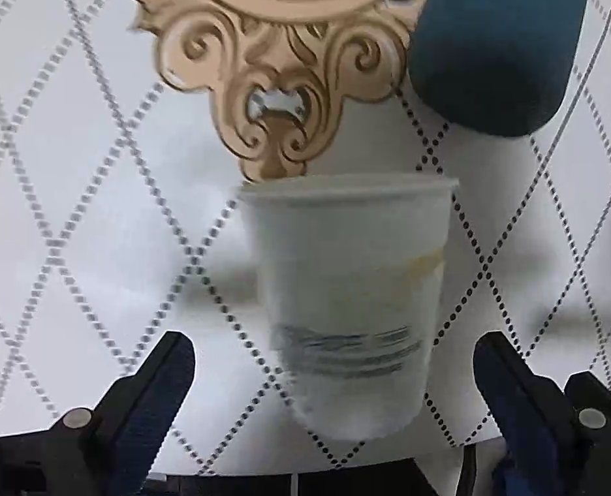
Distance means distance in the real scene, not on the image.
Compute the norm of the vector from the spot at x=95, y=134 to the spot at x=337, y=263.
4.8 inches
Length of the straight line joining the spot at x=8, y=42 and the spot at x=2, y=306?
5.2 inches
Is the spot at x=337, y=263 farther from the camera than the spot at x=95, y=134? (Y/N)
N
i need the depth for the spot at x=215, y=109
6.2 inches
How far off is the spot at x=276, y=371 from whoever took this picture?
6.8 inches
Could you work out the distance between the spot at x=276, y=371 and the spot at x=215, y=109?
4.6 inches
